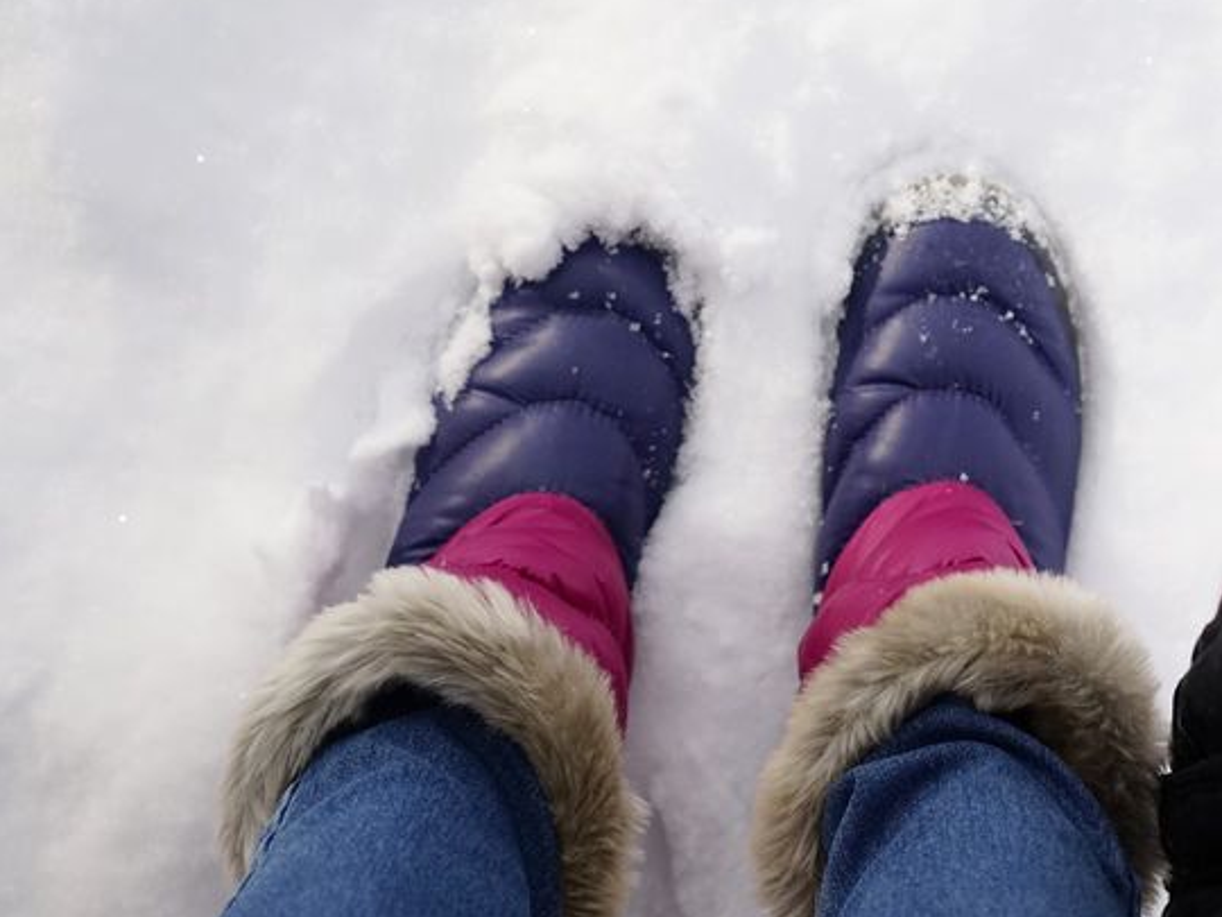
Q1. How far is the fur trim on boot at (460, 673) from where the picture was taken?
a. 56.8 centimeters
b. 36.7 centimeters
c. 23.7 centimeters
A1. a.

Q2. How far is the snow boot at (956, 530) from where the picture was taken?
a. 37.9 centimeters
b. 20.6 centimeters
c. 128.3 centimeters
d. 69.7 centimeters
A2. d.

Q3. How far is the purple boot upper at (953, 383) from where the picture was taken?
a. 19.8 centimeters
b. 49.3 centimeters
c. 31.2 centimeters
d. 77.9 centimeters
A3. d.

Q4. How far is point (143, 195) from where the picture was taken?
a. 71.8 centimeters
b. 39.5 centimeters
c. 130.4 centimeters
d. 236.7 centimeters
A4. a.

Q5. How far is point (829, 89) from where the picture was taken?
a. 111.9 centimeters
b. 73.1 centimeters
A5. b.

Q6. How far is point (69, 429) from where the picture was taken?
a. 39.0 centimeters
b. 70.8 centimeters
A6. b.

